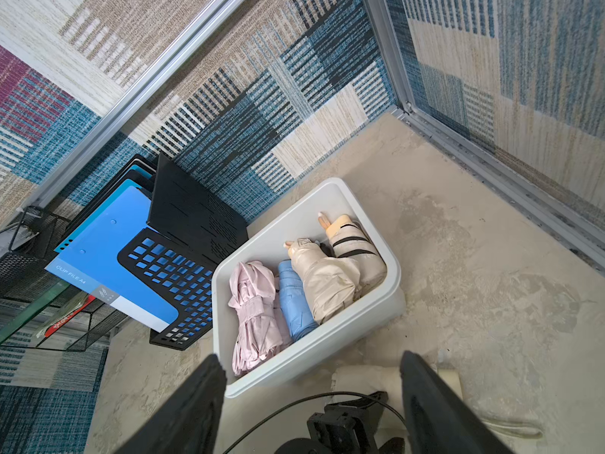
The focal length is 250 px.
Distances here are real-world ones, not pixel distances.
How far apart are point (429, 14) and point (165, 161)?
581mm

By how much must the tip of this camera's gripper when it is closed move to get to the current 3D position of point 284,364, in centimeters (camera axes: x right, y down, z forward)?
(-2.5, 11.1, 22.7)

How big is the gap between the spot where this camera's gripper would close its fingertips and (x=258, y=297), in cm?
32.9

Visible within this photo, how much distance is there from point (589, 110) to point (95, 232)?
29.17 inches

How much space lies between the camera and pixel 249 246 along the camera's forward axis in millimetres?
470

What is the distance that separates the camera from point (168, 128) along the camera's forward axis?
0.590 metres

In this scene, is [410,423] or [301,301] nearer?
[410,423]

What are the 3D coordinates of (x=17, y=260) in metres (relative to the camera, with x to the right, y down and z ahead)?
(-0.548, 0.060, 0.512)

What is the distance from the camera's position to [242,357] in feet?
1.202

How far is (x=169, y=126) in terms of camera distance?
589 millimetres

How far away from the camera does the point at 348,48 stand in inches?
22.93

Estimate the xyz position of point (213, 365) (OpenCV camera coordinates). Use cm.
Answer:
(-3.1, 4.4, 8.9)

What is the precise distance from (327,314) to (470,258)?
0.788ft

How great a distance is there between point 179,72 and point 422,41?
0.485m

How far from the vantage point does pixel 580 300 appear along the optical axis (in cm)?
29.9

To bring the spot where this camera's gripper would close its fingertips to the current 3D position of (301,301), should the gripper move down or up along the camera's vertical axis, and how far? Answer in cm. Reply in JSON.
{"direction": "down", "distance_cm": 6.2}

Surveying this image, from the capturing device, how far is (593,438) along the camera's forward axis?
0.249 m

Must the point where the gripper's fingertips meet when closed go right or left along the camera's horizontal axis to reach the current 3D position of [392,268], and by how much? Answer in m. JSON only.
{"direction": "right", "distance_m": 0.101}

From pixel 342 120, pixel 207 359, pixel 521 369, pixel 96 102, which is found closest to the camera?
pixel 207 359

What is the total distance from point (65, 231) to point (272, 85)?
54.5 centimetres

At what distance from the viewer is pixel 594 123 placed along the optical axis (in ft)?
0.890

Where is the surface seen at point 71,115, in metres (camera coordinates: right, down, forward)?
(-0.457, -0.207, 0.521)

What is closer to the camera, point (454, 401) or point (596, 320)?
point (454, 401)

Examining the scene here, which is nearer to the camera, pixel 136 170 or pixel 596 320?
pixel 596 320

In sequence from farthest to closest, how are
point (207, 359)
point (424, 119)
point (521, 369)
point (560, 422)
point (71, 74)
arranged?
point (424, 119)
point (71, 74)
point (521, 369)
point (560, 422)
point (207, 359)

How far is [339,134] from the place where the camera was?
70.5cm

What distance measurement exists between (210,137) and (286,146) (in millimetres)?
190
